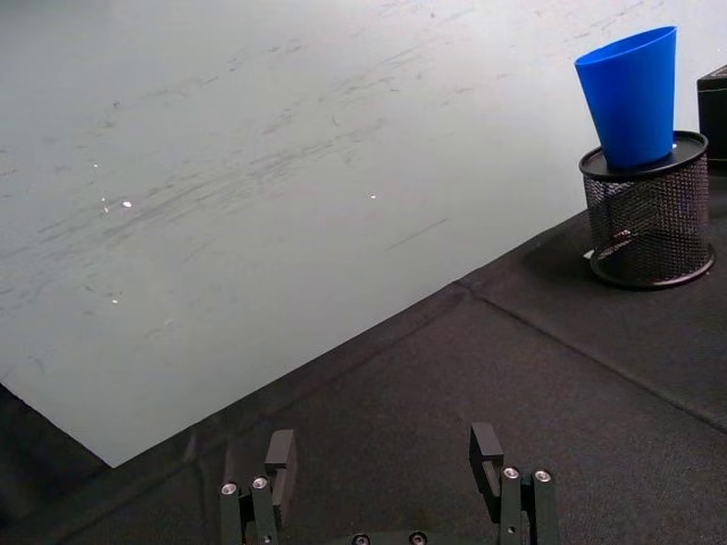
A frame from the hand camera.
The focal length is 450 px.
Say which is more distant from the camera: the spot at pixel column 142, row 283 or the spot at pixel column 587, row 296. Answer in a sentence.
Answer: Between the spot at pixel column 142, row 283 and the spot at pixel column 587, row 296, the one lying at greater depth is the spot at pixel column 142, row 283.
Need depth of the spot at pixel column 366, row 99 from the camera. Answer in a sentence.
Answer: In this image, the depth of the spot at pixel column 366, row 99 is roughly 649 mm.
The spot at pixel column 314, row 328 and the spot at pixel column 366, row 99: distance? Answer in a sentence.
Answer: The Euclidean distance from the spot at pixel column 314, row 328 to the spot at pixel column 366, row 99 measures 366 mm.
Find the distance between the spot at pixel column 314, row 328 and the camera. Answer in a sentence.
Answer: Measured from the camera, the spot at pixel column 314, row 328 is 736 mm away.
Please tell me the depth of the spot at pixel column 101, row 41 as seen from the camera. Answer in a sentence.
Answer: The estimated depth of the spot at pixel column 101, row 41 from the camera is 535 mm.
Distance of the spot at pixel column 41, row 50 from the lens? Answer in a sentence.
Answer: The range from the camera to the spot at pixel column 41, row 50 is 521 mm.
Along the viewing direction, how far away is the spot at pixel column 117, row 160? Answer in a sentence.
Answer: The camera sees the spot at pixel column 117, row 160 at a depth of 579 mm.
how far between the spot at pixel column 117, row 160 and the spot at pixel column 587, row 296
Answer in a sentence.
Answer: The distance from the spot at pixel column 117, row 160 to the spot at pixel column 587, row 296 is 572 mm.
